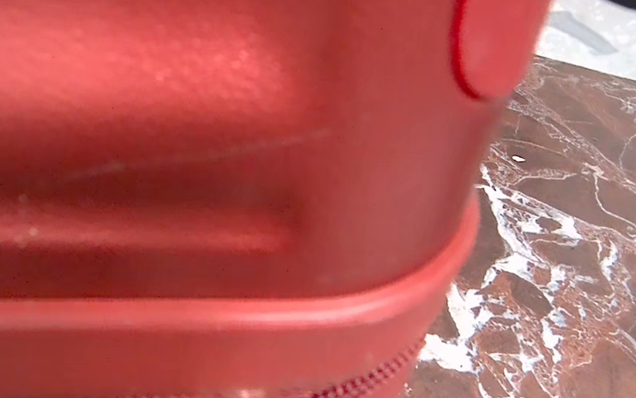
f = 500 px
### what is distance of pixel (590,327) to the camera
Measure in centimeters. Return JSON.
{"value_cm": 29.1}

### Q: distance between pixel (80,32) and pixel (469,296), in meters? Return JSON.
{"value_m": 0.269}

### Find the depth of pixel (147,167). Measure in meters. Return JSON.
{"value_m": 0.059}

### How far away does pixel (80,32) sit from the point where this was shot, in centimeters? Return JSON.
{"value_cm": 5.1}

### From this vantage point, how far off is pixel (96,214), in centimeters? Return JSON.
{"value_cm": 6.1}

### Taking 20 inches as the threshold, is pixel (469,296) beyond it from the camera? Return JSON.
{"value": false}

